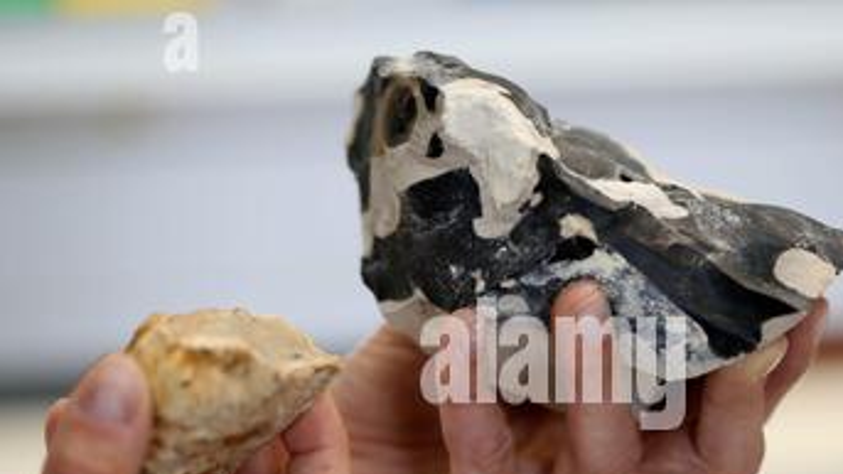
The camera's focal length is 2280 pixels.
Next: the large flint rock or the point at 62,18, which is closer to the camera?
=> large flint rock
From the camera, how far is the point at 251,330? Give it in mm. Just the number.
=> 596
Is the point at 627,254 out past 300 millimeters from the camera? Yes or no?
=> Yes
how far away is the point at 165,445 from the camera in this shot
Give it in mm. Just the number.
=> 574
